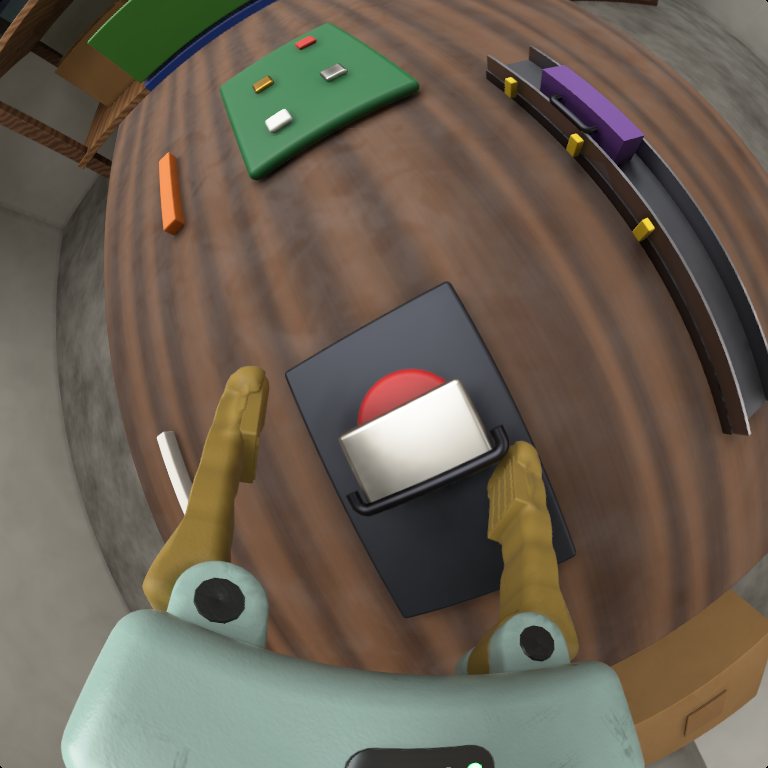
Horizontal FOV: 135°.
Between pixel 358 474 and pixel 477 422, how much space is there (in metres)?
0.055

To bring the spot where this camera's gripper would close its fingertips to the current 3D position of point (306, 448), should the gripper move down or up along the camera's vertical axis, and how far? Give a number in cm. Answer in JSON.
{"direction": "down", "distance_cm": 1.9}

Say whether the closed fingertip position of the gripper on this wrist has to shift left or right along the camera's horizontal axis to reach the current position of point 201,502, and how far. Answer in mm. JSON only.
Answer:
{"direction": "left", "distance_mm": 43}

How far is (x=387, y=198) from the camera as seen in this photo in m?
0.193

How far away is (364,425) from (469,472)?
0.158 ft

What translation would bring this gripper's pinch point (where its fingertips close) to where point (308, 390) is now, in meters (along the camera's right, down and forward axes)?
(-0.044, -0.017, 0.049)

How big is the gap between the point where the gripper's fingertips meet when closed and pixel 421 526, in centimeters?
6.5

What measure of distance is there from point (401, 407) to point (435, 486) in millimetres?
35

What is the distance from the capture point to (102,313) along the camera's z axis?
1380 millimetres

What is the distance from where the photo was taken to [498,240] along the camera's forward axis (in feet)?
0.571

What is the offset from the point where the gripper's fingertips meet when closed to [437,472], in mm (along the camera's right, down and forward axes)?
(21, 15, -5)

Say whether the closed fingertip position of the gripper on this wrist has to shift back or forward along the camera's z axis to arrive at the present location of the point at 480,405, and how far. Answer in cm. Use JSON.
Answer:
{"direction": "forward", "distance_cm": 2.5}

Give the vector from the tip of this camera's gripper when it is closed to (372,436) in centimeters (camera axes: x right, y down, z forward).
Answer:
(-0.6, 0.1, 0.3)

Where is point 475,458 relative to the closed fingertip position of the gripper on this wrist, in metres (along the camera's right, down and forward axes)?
(0.035, 0.009, -0.010)

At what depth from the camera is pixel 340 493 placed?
0.176 metres

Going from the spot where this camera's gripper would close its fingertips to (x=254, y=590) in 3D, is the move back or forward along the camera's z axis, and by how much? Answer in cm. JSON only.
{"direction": "back", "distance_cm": 8.6}

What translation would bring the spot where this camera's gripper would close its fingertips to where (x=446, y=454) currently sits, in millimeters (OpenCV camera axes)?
(24, 7, -5)

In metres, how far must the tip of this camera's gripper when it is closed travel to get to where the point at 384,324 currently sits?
0.066

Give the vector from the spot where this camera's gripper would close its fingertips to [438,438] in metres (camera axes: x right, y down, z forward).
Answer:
(0.021, 0.001, -0.004)

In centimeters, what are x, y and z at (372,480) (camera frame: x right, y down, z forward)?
(-0.5, 4.1, 13.6)
